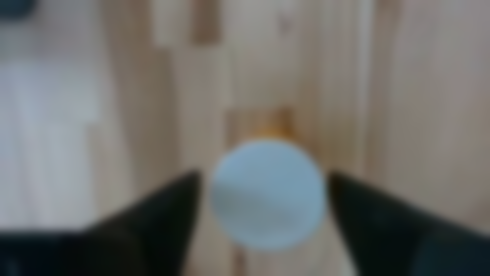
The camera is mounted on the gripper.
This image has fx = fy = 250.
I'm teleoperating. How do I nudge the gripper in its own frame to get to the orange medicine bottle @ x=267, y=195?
0.1 inches left, 0.0 inches down, 0.4 inches back
